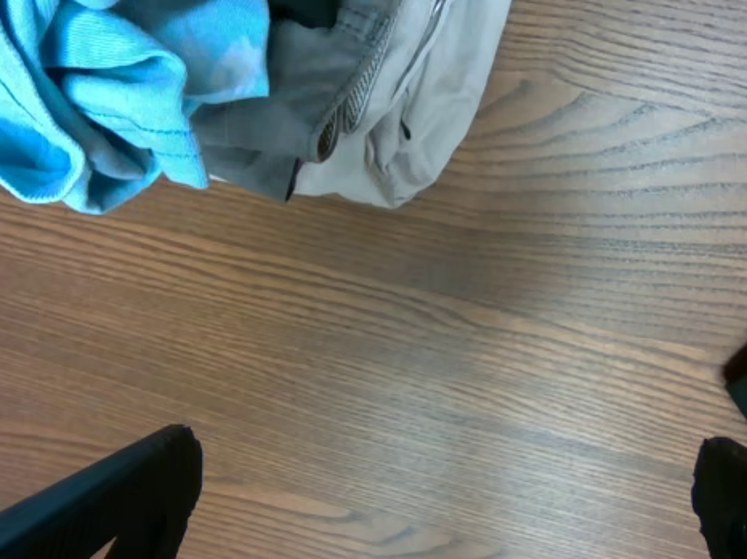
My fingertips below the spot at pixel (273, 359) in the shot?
Yes.
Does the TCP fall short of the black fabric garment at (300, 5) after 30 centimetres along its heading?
no
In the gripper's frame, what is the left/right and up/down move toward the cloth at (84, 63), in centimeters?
Correction is 8.9 centimetres to the left and 6.3 centimetres up.
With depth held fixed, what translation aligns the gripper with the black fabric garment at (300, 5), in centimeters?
You'd go 4.8 centimetres to the left and 7.6 centimetres up.
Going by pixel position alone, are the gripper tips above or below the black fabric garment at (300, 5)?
In the picture, the gripper tips are below the black fabric garment at (300, 5).
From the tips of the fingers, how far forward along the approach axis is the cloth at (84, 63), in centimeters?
Roughly 6.4 centimetres.
